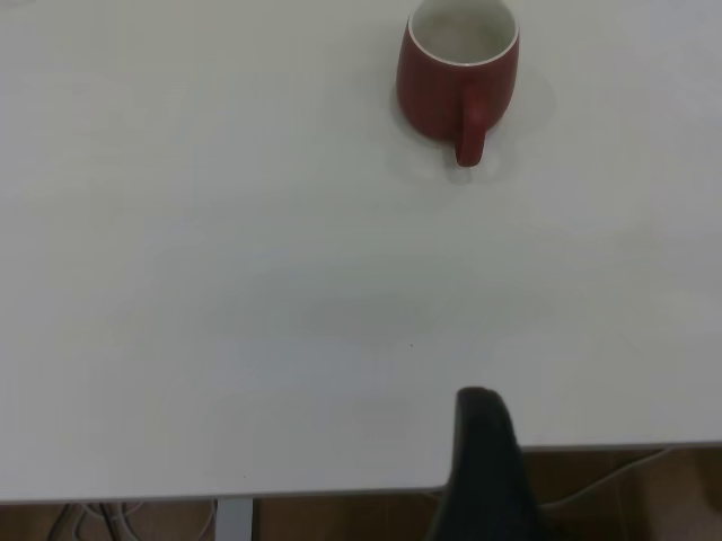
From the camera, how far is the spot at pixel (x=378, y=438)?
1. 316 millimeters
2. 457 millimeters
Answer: 2
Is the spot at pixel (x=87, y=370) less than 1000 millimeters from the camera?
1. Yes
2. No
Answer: 1
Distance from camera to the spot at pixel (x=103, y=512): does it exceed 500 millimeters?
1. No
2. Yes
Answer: 2
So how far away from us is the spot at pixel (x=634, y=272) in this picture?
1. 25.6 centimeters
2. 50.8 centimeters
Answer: 2
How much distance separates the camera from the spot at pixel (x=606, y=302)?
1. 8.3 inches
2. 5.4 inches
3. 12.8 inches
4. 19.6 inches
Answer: 4
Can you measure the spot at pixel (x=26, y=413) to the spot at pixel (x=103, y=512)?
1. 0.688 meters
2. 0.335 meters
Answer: 1
